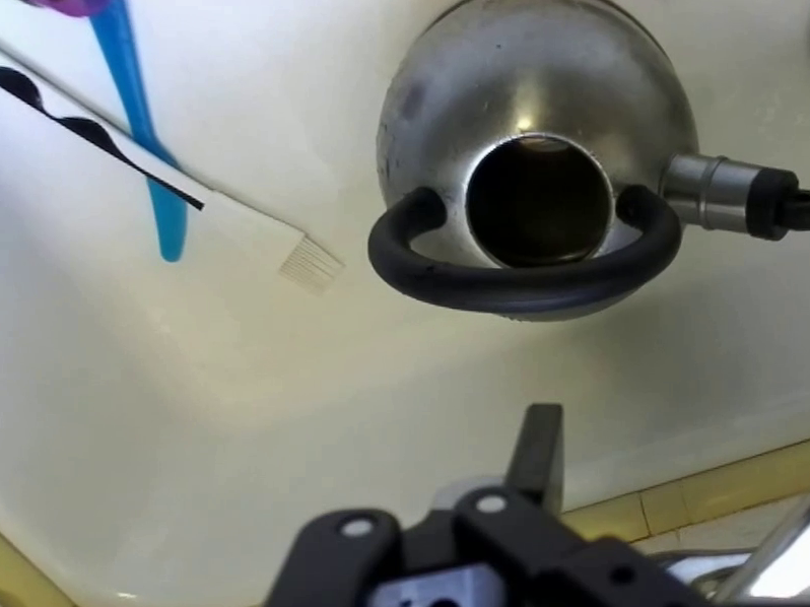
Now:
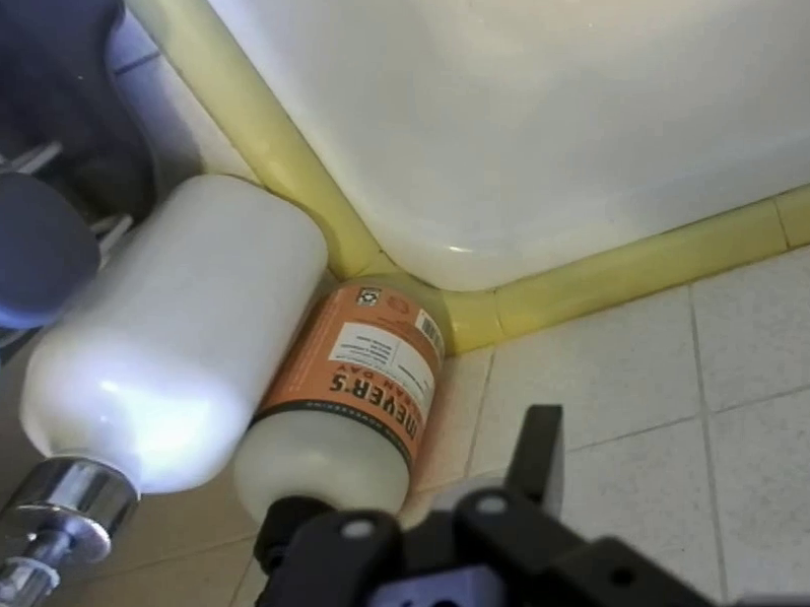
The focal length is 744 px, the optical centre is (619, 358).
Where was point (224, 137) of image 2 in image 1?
out of view
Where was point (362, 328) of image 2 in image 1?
out of view
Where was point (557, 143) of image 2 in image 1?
[255, 492]
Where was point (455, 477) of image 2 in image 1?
out of view
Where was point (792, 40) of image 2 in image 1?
[444, 417]
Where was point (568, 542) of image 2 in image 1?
on the gripper
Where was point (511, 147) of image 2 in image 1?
[217, 493]
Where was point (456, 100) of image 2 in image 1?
[179, 447]
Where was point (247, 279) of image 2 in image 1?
out of view
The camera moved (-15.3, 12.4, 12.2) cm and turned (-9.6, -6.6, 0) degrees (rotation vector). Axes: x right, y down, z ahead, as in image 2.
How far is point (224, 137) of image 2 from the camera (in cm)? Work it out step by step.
Same point in image 1: out of view, so can't triangulate
Depth ~ 32.3 cm
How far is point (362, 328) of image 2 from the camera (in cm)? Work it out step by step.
Same point in image 1: out of view, so can't triangulate
Depth ~ 32.9 cm
